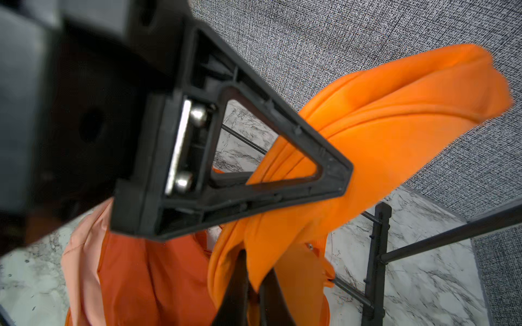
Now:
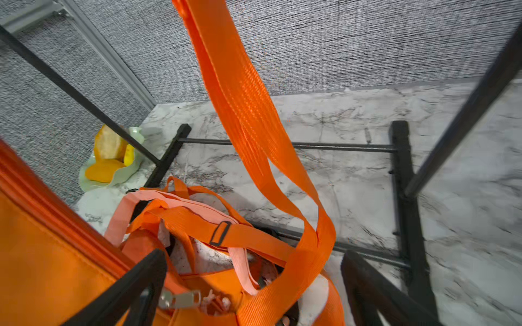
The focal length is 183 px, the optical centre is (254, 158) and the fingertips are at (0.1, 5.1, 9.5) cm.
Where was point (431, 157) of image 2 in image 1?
[407, 245]
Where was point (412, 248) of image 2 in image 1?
[377, 296]
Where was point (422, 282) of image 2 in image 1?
[378, 321]
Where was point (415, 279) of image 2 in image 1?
[374, 317]
